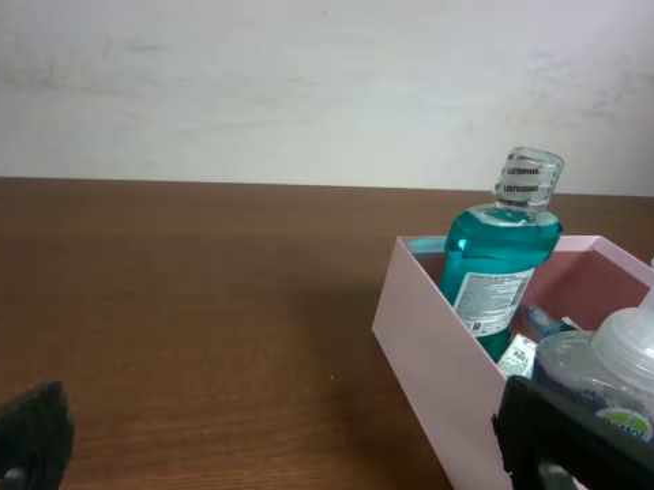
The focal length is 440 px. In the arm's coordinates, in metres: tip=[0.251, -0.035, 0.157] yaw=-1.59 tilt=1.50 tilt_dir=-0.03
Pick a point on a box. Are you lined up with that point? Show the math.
Box: at (592, 281)
Where the gripper would land if lowered straight down: below the picture
Offset right in the picture ≈ 0.278 m
Offset up in the picture ≈ 0.249 m
Picture right, in the arm's axes = (cos(yaw), sin(yaw)) = (cos(-1.59), sin(-1.59)) = (-0.019, -1.000)
Picture up, in the arm's axes = (-sin(yaw), cos(yaw)) = (1.000, -0.019)
Move = offset right · picture right + offset up · picture up = 0.278 · (-0.019, -1.000) + 0.249 · (1.000, -0.019) = (0.244, -0.283) m
Target = tip + move = (0.251, -0.035) + (0.244, -0.283) = (0.495, -0.318) m
Distance to move = √(0.244² + (-0.283)²) = 0.374 m
Lined up (within 0.02 m)? 0.374 ≥ 0.02, so no
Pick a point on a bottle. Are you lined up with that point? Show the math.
Bottle: at (503, 236)
Where the gripper would land if lowered straight down: below the picture
Offset right in the picture ≈ 0.142 m
Offset up in the picture ≈ 0.178 m
Picture right, in the arm's axes = (cos(yaw), sin(yaw)) = (cos(-1.59), sin(-1.59)) = (-0.019, -1.000)
Picture up, in the arm's axes = (-sin(yaw), cos(yaw)) = (1.000, -0.019)
Move = offset right · picture right + offset up · picture up = 0.142 · (-0.019, -1.000) + 0.178 · (1.000, -0.019) = (0.175, -0.145) m
Target = tip + move = (0.251, -0.035) + (0.175, -0.145) = (0.426, -0.180) m
Distance to move = √(0.175² + (-0.145)²) = 0.227 m
Lined up (within 0.02 m)? 0.227 ≥ 0.02, so no
